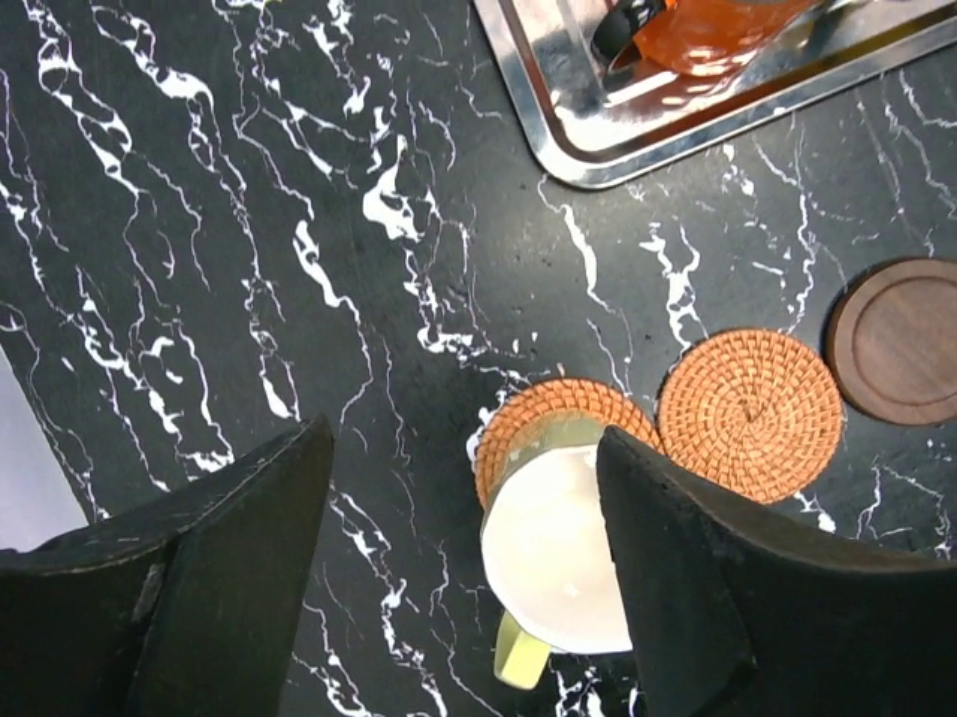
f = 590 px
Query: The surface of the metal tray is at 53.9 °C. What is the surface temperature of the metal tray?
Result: The metal tray's surface is at 53.9 °C.
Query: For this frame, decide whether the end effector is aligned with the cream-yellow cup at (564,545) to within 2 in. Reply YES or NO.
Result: NO
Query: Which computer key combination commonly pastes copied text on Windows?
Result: Ctrl + V
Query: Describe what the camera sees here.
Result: The view looks down on a black surface with white marble-like veins. A pale yellow cup with a white inside sits between two dark gripper fingers, near woven coasters and a round dark wooden piece. A shiny metal tray holding a glossy orange object with a black part is at the top right.
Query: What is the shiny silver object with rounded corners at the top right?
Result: It is a metal tray.
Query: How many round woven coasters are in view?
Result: There are two round woven coasters.
